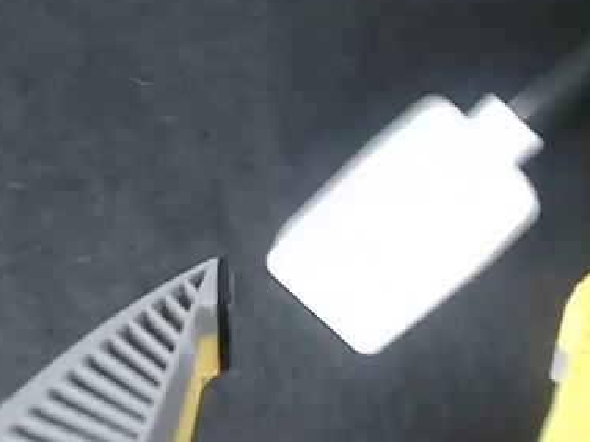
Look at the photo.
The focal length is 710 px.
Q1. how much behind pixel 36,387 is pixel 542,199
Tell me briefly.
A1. My estimate is 2.5 in.

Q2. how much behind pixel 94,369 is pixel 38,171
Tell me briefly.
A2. My estimate is 2.6 in.

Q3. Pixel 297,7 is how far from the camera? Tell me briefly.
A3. It's roughly 5.9 in from the lens.

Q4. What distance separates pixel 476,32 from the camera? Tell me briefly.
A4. Approximately 5.9 in.

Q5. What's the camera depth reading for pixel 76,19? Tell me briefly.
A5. Close to 6.1 in.

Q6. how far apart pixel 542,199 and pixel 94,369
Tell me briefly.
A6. Estimated: 4.0 in.

